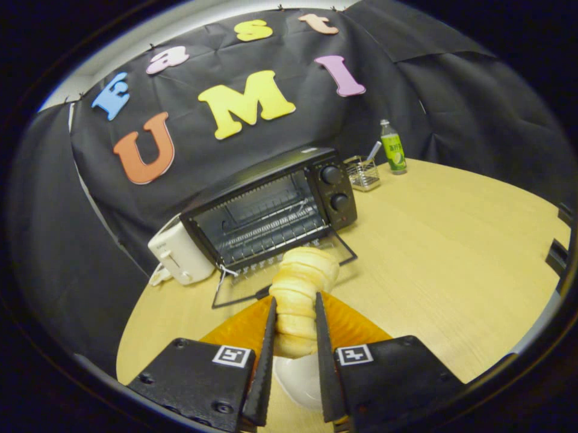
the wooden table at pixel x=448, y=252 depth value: 23.1 centimeters
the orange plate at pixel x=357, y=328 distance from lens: 8.4 centimeters
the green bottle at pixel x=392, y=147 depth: 51.0 centimeters
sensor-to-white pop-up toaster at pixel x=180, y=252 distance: 40.5 centimeters
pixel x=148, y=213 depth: 72.4 centimeters
